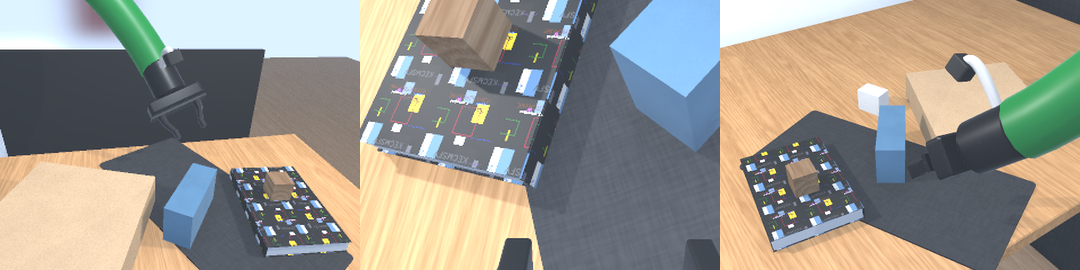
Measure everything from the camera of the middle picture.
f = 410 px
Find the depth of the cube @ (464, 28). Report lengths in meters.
about 0.247m

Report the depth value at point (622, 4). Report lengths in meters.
about 0.283m

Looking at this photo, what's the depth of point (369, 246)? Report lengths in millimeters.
about 293mm

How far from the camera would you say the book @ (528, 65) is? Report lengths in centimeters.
about 26.6cm

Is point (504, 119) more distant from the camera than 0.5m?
no

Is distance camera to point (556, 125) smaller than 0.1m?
no

